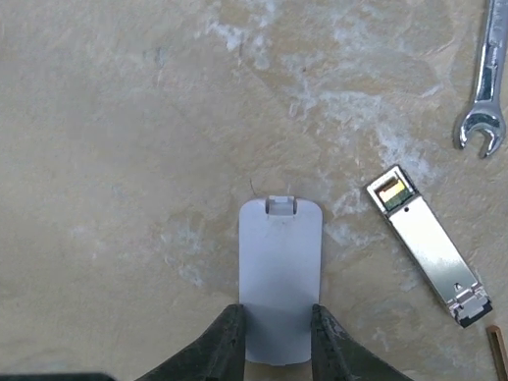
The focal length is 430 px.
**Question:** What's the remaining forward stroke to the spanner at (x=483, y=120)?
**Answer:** approx. 0.038 m

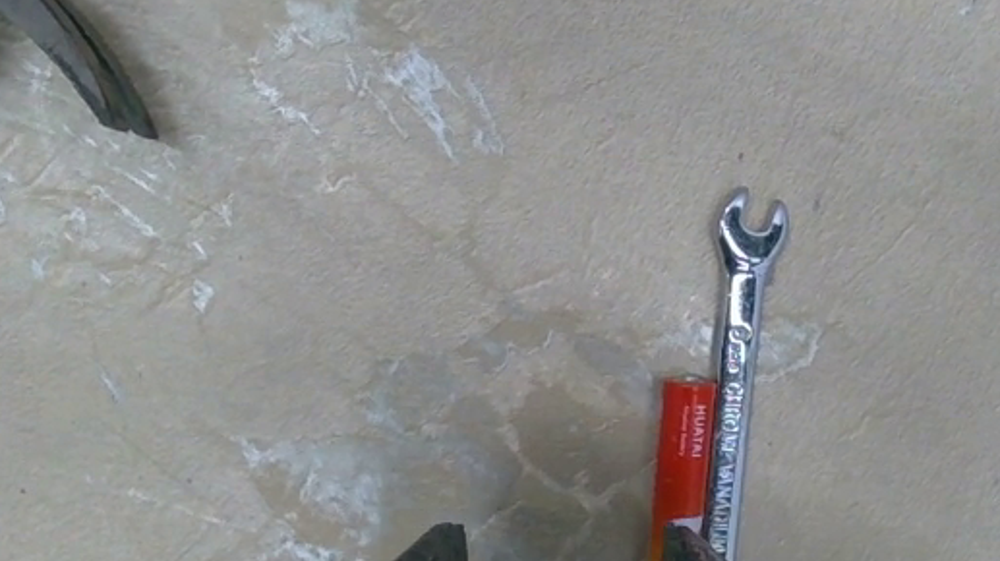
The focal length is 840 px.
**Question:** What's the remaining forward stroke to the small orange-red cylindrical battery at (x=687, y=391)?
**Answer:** approx. 0.032 m

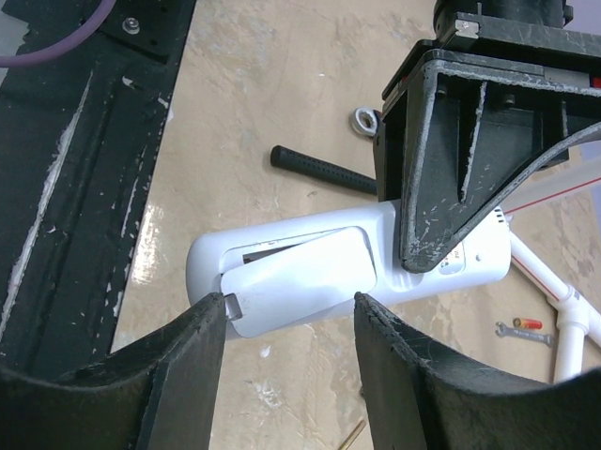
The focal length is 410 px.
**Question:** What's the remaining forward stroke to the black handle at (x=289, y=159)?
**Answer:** approx. 0.211 m

